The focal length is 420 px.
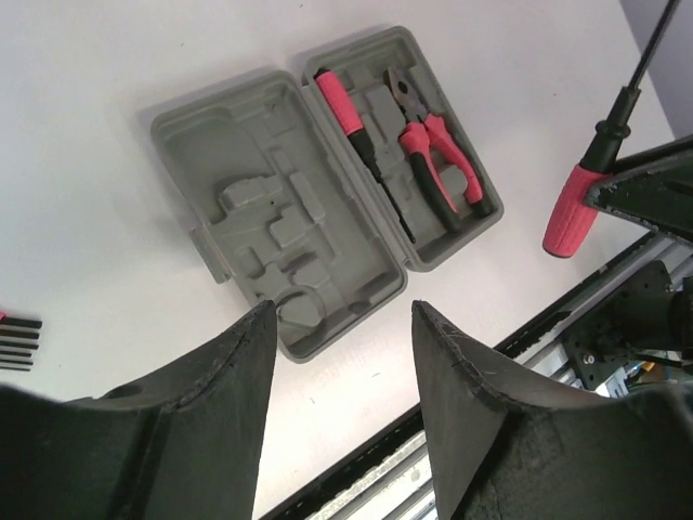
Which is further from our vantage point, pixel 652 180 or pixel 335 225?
pixel 335 225

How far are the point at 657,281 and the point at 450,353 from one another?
0.54m

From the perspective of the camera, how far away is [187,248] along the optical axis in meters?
0.31

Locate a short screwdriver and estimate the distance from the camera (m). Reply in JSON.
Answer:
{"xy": [348, 117], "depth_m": 0.345}

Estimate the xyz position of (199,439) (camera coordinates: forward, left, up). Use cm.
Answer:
(7.2, 2.6, -3.1)

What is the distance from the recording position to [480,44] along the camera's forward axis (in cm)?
45.0

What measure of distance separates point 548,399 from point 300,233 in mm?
271

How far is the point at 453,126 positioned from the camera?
39.2 centimetres

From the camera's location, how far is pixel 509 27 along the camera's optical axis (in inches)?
18.61

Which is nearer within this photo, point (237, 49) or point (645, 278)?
point (237, 49)

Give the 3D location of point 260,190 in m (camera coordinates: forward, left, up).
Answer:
(0.313, 0.066, 0.052)

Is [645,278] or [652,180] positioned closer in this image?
[652,180]

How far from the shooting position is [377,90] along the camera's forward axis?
1.206ft

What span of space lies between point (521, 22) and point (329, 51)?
0.27 meters

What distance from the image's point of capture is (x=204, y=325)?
0.31 metres

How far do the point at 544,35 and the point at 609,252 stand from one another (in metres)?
0.27

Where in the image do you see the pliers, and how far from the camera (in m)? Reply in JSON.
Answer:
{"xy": [416, 141], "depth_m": 0.371}

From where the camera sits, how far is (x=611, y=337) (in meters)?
0.46

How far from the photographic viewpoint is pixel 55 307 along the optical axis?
270 millimetres
